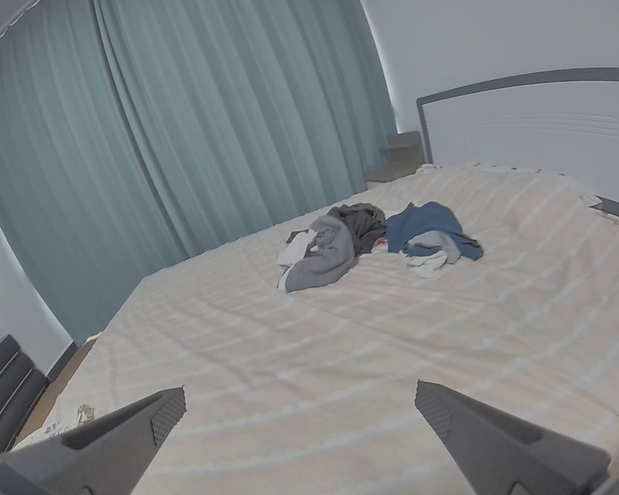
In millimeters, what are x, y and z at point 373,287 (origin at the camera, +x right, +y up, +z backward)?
(160, -97, -596)

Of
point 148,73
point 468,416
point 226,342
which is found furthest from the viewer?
point 148,73

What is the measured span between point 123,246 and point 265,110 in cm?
139.5

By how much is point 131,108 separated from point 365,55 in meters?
1.610

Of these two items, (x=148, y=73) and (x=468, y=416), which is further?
(x=148, y=73)

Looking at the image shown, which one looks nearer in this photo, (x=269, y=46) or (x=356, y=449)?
(x=356, y=449)

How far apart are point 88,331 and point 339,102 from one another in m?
2.883

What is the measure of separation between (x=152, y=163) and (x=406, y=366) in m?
1.712

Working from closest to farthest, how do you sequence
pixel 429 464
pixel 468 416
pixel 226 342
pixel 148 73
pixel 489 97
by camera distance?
pixel 468 416 → pixel 429 464 → pixel 226 342 → pixel 489 97 → pixel 148 73

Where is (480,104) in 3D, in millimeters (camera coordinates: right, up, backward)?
(799, 675, -937)

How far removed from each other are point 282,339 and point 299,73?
1.620 m

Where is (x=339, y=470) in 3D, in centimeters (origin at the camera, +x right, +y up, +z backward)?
(4.5, -29.0, -24.7)

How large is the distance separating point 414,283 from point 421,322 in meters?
0.135

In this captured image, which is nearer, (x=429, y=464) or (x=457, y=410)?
(x=457, y=410)

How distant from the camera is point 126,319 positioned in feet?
2.905

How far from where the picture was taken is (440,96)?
116.7 centimetres

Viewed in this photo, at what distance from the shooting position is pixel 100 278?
1569 mm

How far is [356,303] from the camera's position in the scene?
56.3 centimetres

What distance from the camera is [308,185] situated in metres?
1.683

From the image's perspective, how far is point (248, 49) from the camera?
130.6cm

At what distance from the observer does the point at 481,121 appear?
3.198 ft

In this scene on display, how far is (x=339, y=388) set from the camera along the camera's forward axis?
14.59 inches

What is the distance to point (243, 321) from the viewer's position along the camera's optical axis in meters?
0.628
